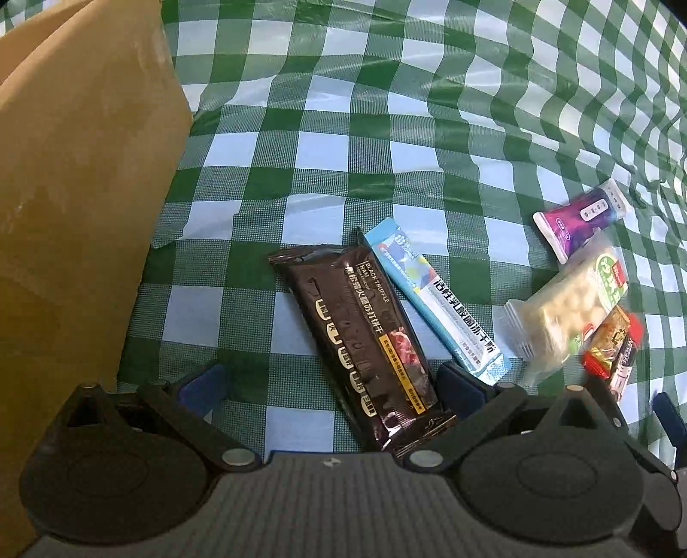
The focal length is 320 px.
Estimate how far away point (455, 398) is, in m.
0.12
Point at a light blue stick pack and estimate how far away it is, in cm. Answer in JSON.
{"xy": [434, 300], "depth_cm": 16.7}
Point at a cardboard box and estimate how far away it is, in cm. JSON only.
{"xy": [77, 206], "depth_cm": 9.9}
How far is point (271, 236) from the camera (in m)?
0.17
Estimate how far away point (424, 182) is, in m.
0.19
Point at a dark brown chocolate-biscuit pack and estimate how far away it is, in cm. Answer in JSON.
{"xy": [360, 343], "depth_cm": 14.4}
